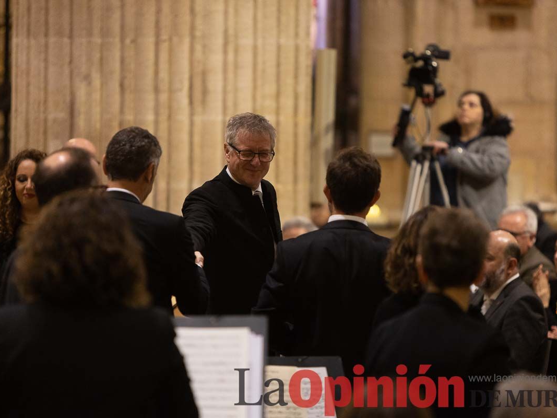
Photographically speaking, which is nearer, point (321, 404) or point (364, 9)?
point (321, 404)

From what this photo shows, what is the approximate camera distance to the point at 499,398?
4.59 m

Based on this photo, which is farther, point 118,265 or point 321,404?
point 321,404

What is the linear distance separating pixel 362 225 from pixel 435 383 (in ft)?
6.60

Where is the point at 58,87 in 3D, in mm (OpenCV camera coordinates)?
(-1537, -849, 13447)

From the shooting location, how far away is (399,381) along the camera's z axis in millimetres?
5088

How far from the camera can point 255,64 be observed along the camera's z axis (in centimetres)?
1358

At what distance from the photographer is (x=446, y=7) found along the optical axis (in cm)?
1730

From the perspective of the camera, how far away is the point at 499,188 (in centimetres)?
1460

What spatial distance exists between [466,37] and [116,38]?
4.93 m

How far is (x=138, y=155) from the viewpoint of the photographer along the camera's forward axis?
22.4 feet

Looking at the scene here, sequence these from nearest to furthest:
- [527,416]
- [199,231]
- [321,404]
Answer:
[527,416], [321,404], [199,231]

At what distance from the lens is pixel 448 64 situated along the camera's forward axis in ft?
57.0

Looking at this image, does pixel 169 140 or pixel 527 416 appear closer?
pixel 527 416

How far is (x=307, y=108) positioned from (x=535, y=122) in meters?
4.26

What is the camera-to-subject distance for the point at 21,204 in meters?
8.38

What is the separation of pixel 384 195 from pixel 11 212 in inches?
366

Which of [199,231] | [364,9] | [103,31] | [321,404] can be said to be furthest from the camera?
[364,9]

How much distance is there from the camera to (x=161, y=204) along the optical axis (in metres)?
13.5

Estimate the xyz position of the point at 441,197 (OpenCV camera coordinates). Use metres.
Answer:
(1.24, -0.09, 14.67)

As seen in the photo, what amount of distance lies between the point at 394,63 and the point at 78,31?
5050 millimetres

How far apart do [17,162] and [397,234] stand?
8.56 ft

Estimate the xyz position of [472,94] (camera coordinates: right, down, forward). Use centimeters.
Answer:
(145, -85, 1436)
